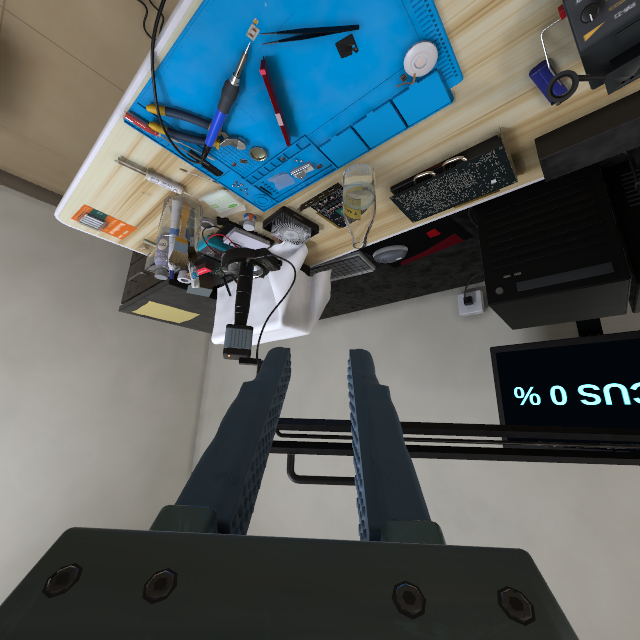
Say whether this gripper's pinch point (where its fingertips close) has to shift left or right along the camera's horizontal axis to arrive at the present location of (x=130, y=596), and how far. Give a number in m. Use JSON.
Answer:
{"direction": "left", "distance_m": 0.027}

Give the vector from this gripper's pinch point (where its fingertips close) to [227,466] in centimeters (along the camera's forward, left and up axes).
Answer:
(-8.3, 2.4, -1.6)

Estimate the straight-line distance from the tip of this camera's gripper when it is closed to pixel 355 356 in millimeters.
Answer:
22

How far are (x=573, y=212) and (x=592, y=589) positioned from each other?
95.7cm

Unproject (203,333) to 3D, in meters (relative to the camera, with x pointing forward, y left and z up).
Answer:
(2.404, 0.878, -0.102)

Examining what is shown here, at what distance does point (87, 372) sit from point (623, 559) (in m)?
2.341

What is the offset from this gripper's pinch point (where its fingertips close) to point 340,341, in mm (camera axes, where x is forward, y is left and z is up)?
(1421, -102, -85)

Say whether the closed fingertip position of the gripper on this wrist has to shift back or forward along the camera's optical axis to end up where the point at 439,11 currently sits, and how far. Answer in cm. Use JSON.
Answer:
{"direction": "forward", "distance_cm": 20.6}

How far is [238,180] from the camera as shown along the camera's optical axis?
644 millimetres

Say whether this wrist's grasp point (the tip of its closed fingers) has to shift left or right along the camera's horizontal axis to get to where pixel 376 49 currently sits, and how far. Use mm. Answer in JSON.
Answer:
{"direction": "right", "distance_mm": 73}

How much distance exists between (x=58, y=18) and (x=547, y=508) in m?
2.139

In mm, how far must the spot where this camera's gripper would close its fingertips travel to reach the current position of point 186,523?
106

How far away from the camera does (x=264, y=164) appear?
598 millimetres

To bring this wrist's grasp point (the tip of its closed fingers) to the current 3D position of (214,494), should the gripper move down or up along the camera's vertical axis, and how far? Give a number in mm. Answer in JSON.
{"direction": "down", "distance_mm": 19}

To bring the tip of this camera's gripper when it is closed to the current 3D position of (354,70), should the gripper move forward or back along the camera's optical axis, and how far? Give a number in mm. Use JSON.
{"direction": "forward", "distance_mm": 269}

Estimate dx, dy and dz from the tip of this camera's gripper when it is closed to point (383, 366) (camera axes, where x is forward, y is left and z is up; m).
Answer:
(1.228, -0.278, -0.181)

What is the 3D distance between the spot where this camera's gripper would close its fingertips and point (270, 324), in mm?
721

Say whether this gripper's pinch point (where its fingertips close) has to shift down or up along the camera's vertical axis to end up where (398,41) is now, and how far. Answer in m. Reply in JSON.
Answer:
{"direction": "up", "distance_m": 0.372}

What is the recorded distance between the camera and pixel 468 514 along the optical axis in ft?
3.446

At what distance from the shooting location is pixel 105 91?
1256mm
